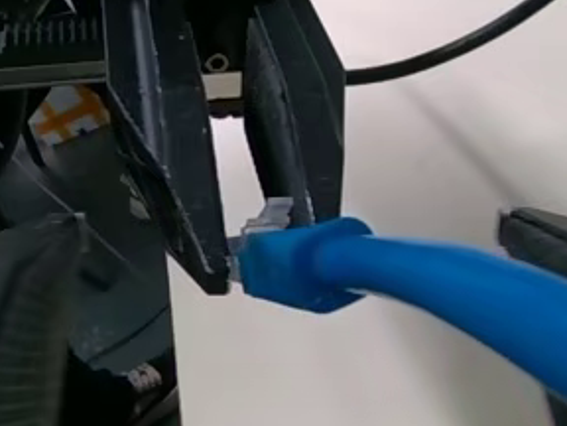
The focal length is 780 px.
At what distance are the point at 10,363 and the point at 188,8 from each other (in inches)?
4.16

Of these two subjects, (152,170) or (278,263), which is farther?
(152,170)

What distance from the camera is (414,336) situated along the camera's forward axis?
0.874 feet

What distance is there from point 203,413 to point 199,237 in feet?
0.61

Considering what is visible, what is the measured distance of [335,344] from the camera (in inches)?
10.97

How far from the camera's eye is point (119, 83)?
13.4 centimetres

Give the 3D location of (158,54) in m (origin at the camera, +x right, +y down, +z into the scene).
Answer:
(-0.022, -0.028, 0.135)

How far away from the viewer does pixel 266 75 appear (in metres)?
0.15

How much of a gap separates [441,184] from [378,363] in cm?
8.2

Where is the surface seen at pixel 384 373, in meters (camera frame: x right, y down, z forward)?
(0.033, 0.052, 0.260)

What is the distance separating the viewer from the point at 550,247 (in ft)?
0.29

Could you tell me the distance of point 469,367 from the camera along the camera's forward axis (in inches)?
9.73

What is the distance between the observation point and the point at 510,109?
323 mm

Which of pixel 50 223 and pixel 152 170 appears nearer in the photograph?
pixel 50 223

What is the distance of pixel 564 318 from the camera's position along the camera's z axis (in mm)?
59

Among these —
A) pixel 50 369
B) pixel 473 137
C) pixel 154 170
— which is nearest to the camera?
pixel 50 369

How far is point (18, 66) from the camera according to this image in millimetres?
159

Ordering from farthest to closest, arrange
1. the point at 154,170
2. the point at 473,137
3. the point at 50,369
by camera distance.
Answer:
the point at 473,137
the point at 154,170
the point at 50,369

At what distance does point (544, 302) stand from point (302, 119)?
0.246 ft

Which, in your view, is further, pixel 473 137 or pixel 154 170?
pixel 473 137

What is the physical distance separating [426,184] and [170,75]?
197 mm

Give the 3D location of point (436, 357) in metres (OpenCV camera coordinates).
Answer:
(0.048, 0.046, 0.256)

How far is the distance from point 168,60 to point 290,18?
2.9 centimetres
